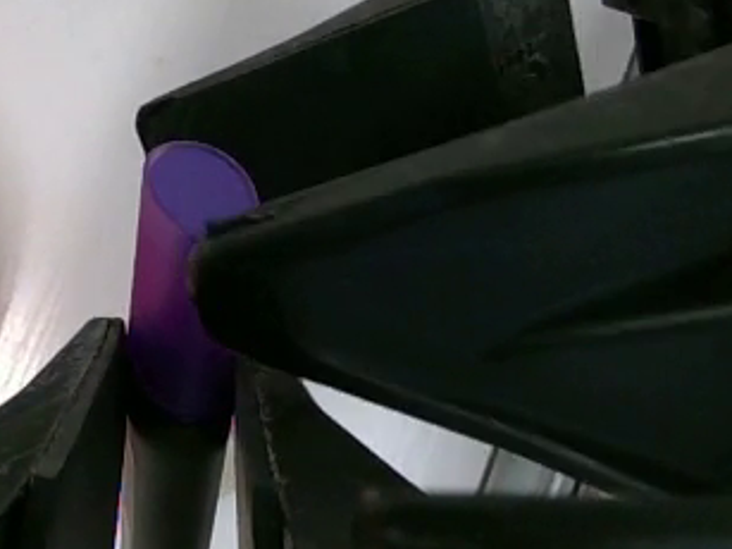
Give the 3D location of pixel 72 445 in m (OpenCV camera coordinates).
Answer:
(-0.030, 0.017, 0.092)

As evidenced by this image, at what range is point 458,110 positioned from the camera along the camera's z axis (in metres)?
0.166

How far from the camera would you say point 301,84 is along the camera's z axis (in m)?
0.155

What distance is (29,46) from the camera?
1.201ft

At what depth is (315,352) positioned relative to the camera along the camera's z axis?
0.336 feet

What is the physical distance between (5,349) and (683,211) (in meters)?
0.321

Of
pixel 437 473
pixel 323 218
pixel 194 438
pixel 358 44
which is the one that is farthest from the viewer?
pixel 437 473

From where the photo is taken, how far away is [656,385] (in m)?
0.111

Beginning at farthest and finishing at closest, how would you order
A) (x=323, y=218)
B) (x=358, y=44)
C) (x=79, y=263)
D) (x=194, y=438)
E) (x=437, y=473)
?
(x=437, y=473), (x=79, y=263), (x=358, y=44), (x=194, y=438), (x=323, y=218)

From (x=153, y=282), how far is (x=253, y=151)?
0.044 m

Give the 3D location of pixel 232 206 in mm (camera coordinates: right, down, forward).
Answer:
(-17, -8, 115)

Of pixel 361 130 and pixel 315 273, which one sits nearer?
pixel 315 273

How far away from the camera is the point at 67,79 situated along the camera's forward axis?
371 millimetres

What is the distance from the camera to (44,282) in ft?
1.211

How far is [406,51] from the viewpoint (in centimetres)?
15.9

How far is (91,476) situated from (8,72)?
0.321 meters

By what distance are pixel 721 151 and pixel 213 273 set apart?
5.1cm

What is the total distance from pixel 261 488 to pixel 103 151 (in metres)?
0.314

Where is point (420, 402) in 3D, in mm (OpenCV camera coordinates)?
(6, 14, 107)

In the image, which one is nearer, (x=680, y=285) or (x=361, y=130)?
(x=680, y=285)

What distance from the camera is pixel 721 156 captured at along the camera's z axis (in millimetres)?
96

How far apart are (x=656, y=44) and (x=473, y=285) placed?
9.4 centimetres

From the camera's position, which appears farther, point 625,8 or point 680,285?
point 625,8
